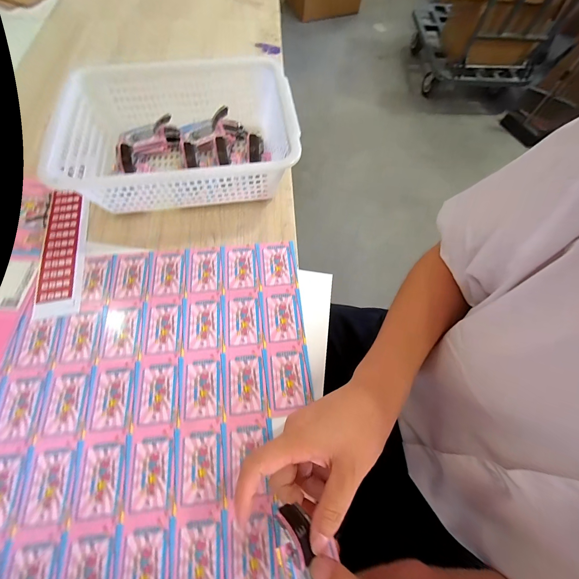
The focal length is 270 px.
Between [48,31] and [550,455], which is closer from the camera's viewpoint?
[550,455]

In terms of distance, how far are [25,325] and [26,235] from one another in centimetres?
16.0

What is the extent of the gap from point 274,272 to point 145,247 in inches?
8.16

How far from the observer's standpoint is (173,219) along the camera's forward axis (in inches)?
17.85

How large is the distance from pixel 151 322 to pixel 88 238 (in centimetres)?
18.8

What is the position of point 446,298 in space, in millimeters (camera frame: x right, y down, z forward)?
(188, 10, 328)

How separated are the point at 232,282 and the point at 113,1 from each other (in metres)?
0.970

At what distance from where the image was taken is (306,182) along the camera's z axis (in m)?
1.440

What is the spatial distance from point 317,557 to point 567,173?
0.335 m

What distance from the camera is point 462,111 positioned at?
176.3cm

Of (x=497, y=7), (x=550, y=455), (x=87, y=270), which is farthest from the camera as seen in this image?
(x=497, y=7)

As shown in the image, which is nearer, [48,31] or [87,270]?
[87,270]

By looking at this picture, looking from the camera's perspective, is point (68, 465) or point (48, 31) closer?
point (68, 465)

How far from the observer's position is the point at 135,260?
42.3cm

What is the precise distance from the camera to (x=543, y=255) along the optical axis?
0.648 ft

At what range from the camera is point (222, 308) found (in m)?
0.393

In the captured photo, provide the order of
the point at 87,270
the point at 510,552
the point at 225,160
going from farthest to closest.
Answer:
the point at 225,160, the point at 87,270, the point at 510,552

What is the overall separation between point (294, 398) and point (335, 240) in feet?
3.652

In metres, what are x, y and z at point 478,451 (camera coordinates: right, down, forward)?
(0.193, 0.166, 0.280)

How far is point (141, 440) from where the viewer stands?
0.321 meters

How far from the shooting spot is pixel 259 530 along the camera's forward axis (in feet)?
0.956

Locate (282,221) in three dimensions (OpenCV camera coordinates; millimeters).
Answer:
(-12, -113, 459)

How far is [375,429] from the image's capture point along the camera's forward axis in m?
0.242
